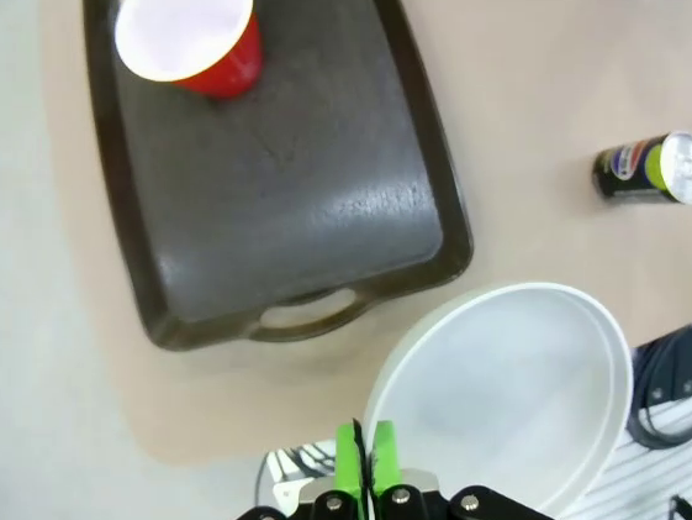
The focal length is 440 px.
Q1. From where this photo was taken, how far away is pixel (83, 148)? Answer in a sentence.
A1. Relative to the camera, pixel (83, 148) sits at a depth of 36.4 centimetres.

Q2. the depth at the white bowl at (508, 387)? Answer in a sentence.
A2. The camera sees the white bowl at (508, 387) at a depth of 16.7 centimetres.

Q3. What is the depth value of pixel (418, 121)? Answer in a sentence.
A3. From the look of it, pixel (418, 121) is 34.7 centimetres from the camera.

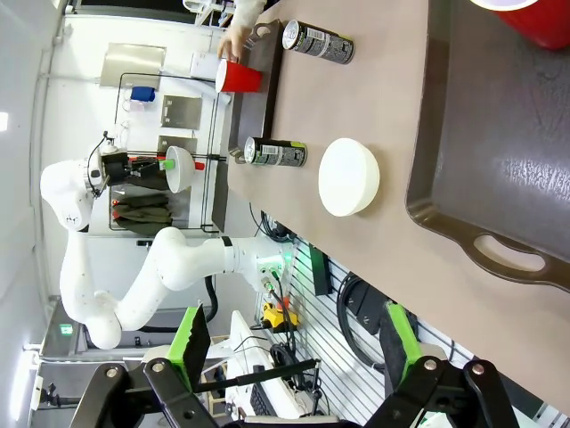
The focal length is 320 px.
Q4. From where this photo was taken, how far away is the tabletop at (383, 89)? Answer in a sentence.
A4. Relative to the camera, the tabletop at (383, 89) sits at a depth of 43.4 centimetres.

Q5. the depth at pixel (171, 37)? Answer in a sentence.
A5. The camera sees pixel (171, 37) at a depth of 326.7 centimetres.

Q6. What is the depth value of pixel (422, 17)? Answer in a sentence.
A6. From the look of it, pixel (422, 17) is 34.4 centimetres from the camera.

